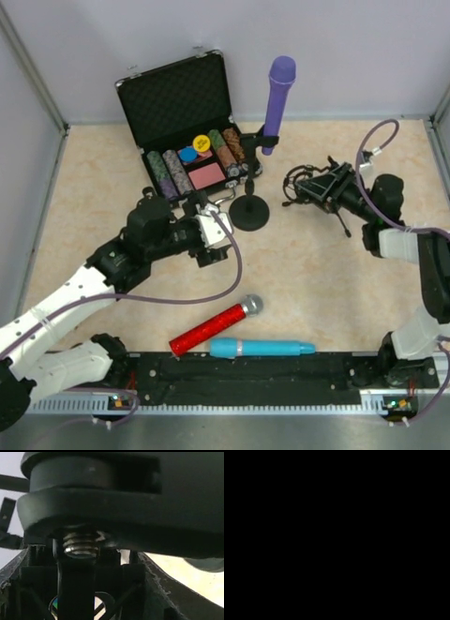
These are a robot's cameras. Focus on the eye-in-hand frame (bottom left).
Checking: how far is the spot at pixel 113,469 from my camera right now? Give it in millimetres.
About 89 millimetres

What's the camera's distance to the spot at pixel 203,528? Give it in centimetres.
About 8.9 centimetres

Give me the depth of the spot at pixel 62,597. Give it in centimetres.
About 10.5 centimetres

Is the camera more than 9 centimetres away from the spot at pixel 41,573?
Yes

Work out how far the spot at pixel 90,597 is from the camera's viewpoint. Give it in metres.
About 0.105 metres

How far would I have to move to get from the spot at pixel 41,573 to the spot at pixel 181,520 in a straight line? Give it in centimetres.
About 5.8 centimetres

